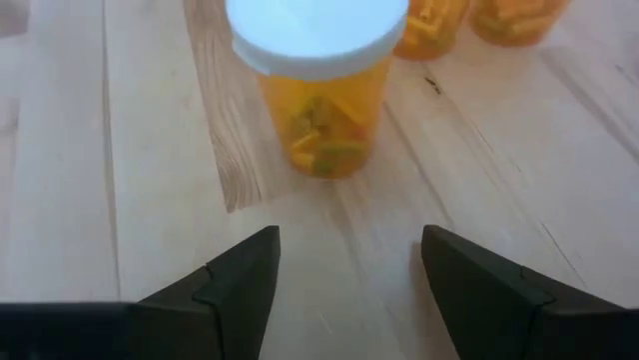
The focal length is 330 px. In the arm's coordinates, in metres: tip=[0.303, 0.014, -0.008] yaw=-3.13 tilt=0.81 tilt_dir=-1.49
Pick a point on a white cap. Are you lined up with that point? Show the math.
White cap: at (310, 40)
Where the gripper would land, going straight down: (350, 244)
Gap right in the image ≈ -0.009 m
Gap up in the image ≈ 0.027 m
Image right, in the arm's axes = (cos(yaw), sin(yaw)) = (cos(-3.13), sin(-3.13)) = (-1.000, -0.012)
Image up, in the arm's axes = (-sin(yaw), cos(yaw)) = (0.012, -1.000)
Move = gap right × image right + gap up × image up = -0.009 × (-1.000, -0.012) + 0.027 × (0.012, -1.000) = (0.009, -0.027) m
New position = tip + move = (0.303, 0.014) + (0.009, -0.027) = (0.312, -0.013) m
Distance to move = √(0.009² + (-0.027)²) = 0.028 m
Lined up (within 0.02 m)? 0.028 ≥ 0.02, so no
